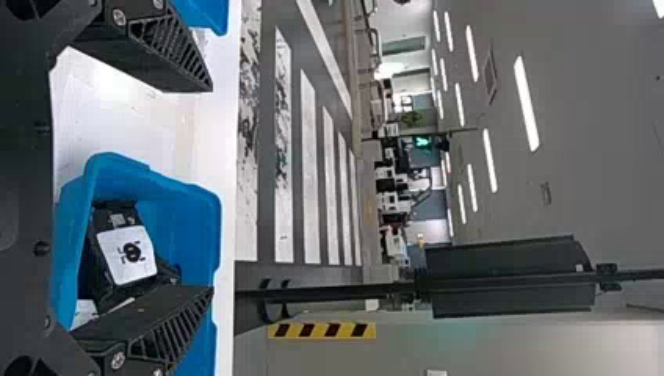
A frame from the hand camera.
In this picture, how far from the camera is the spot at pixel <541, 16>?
374.0 cm

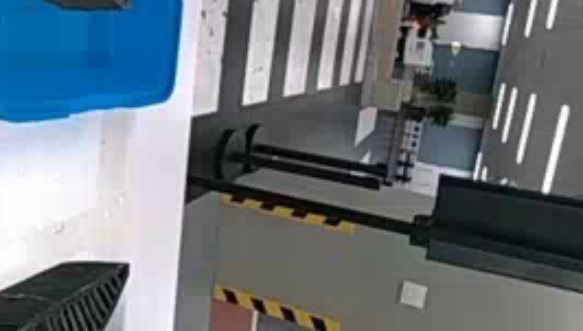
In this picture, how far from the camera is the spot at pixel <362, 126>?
745.8 cm

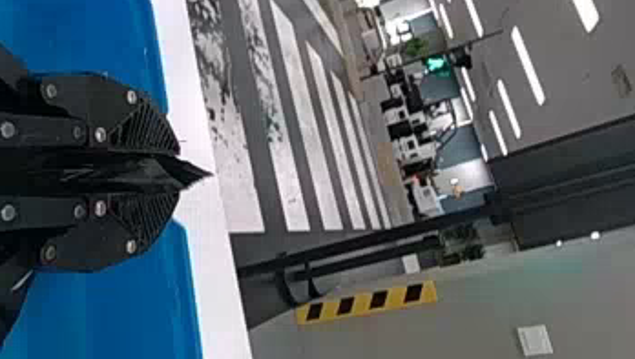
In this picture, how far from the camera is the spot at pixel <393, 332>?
211.3 cm

